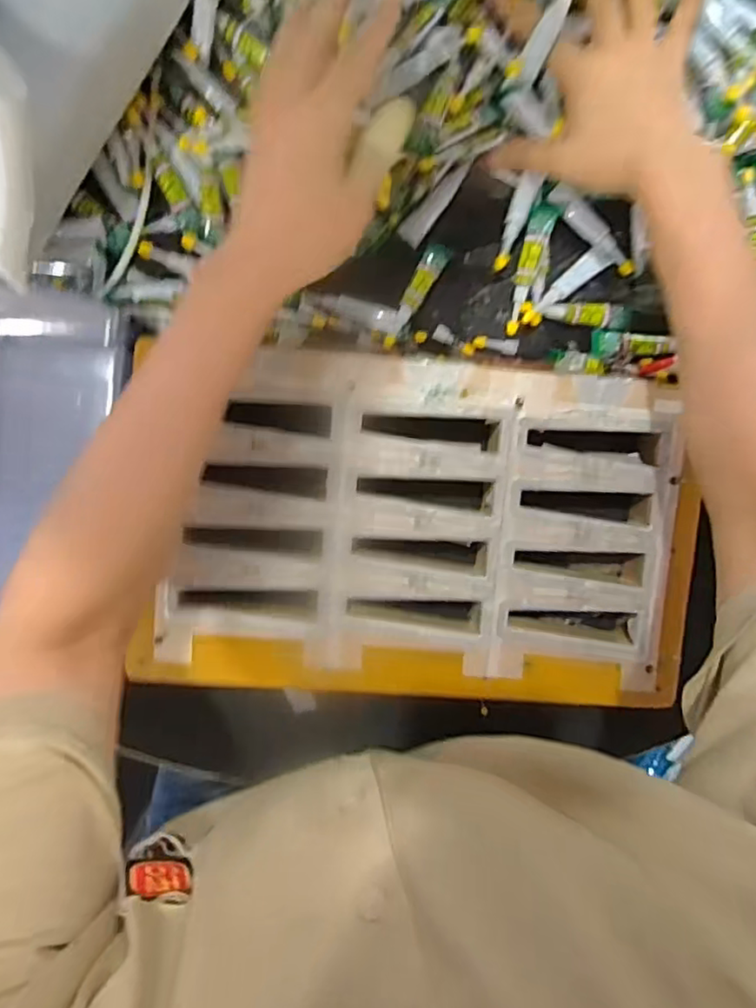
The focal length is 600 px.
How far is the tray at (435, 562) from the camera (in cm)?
41.4
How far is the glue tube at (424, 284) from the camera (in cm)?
40.9
